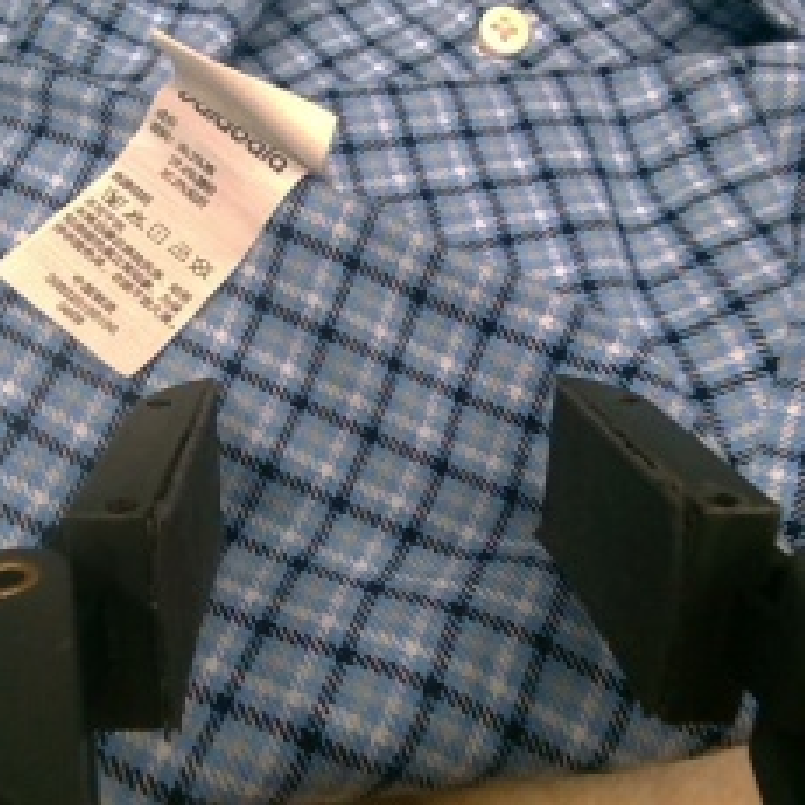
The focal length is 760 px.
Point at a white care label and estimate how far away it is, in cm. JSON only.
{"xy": [131, 257], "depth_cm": 12.9}
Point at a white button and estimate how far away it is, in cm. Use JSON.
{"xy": [505, 26], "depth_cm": 15.8}
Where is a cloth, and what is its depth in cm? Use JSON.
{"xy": [708, 208], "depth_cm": 14.4}
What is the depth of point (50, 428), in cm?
11.8
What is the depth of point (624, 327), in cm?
13.1
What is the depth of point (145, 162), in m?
0.135
